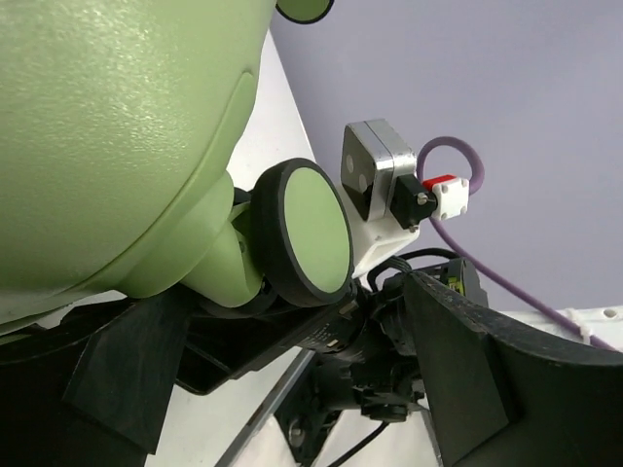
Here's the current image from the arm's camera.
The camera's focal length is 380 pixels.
Please determine whether pixel (x=83, y=432) is closer to the camera than pixel (x=411, y=197). Return a boolean.
true

Check whether the distance from the camera to pixel (x=514, y=428) exceeds 11 cm. Return a boolean.
false

Taking 10 cm as the threshold, is pixel (x=57, y=274) beyond it from the camera? Return a boolean.
false

Between pixel (x=445, y=414) and pixel (x=543, y=38), which is nearer the lens?
pixel (x=445, y=414)

So how far is pixel (x=83, y=432) from pixel (x=543, y=38) (centimeters)?
65.9 cm

please estimate depth for pixel (x=466, y=283)
In centimeters, please.
23.1 cm

